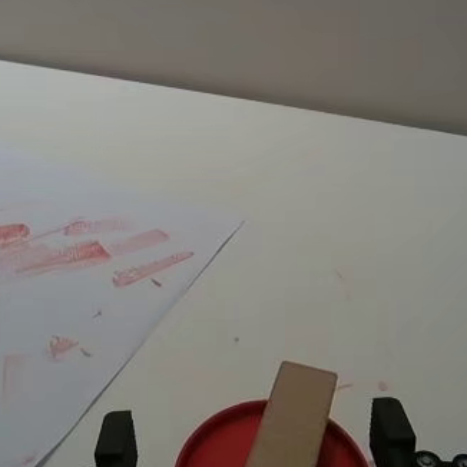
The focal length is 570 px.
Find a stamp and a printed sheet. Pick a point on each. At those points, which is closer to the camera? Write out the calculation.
Stamp: pixel (288, 441), depth ~ 14.5 cm
Printed sheet: pixel (66, 363), depth ~ 22.2 cm
Compare the depths: 14.5 < 22.2
Answer: stamp
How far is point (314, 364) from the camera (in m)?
0.225
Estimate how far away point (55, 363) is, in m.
0.222
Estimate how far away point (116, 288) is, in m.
0.256
